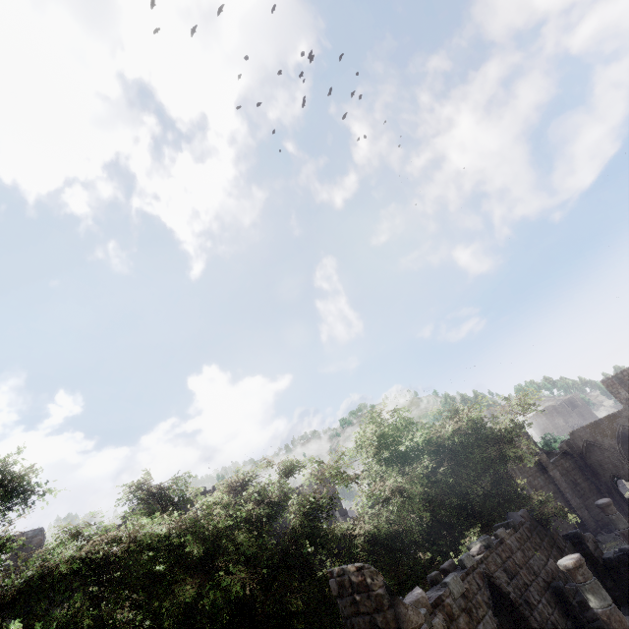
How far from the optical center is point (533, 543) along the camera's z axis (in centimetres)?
1216

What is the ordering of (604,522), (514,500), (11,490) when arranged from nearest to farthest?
(11,490)
(514,500)
(604,522)

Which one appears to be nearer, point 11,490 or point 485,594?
point 11,490

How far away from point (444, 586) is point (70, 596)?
8935 millimetres

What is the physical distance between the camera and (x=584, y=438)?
3794cm

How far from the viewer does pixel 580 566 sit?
26.0ft

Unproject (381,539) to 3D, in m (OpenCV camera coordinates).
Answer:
(3.10, 10.33, 14.46)

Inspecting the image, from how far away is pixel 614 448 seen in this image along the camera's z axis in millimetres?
36156

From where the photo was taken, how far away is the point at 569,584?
11594 mm

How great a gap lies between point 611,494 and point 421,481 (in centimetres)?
3887

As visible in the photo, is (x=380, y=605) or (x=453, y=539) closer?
(x=380, y=605)

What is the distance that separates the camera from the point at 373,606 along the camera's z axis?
6488 millimetres

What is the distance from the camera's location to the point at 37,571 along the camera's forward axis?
7035 mm

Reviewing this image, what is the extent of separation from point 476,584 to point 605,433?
1623 inches

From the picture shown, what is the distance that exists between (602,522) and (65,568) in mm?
48201

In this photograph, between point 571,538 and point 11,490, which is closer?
point 11,490

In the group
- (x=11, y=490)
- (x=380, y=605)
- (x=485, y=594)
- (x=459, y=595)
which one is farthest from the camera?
(x=485, y=594)

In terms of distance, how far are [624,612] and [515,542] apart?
6.89 m

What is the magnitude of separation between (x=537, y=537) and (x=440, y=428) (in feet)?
17.4

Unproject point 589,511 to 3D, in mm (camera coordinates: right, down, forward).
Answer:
(29888, 21440, 34219)

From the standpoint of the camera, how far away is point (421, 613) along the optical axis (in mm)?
6480

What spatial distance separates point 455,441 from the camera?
1466 cm

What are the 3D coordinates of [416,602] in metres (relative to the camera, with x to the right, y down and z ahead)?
(2.36, 6.68, 7.28)
